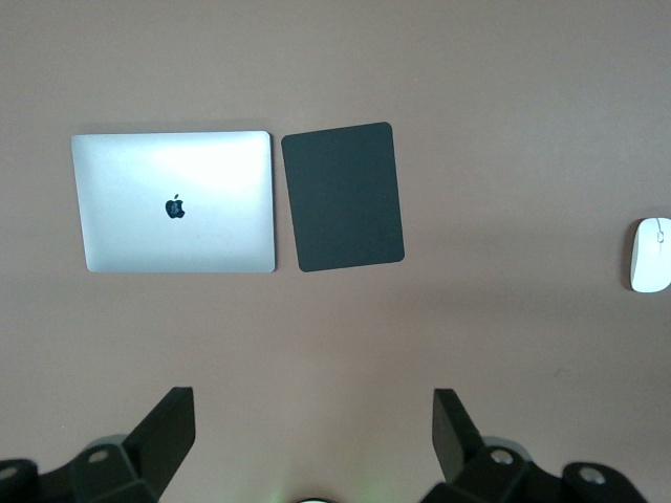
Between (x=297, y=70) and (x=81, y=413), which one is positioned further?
(x=81, y=413)

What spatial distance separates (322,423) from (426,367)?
199 millimetres

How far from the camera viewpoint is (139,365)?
26.63 inches

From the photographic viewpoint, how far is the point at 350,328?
0.649 m

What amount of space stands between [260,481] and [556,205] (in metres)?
0.666

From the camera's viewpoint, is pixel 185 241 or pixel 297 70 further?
pixel 185 241

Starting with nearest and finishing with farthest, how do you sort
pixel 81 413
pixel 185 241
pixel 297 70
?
pixel 297 70, pixel 185 241, pixel 81 413

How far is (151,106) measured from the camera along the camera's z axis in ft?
1.969

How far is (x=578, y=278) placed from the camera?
2.034 feet

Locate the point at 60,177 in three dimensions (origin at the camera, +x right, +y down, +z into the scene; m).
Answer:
(-0.433, -0.122, 0.625)

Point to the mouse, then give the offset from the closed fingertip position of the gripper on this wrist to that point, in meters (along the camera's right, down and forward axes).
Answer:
(650, 254), offset (0.464, -0.065, 0.421)

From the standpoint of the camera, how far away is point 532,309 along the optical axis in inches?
24.86

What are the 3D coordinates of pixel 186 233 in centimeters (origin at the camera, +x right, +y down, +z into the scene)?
(-23.6, -3.5, 62.8)

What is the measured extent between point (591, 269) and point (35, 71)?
0.889 metres

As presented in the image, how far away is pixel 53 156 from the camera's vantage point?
0.620 meters

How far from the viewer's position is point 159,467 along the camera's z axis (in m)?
0.124

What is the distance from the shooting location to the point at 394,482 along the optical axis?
69.5cm

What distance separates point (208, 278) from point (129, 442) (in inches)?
21.59
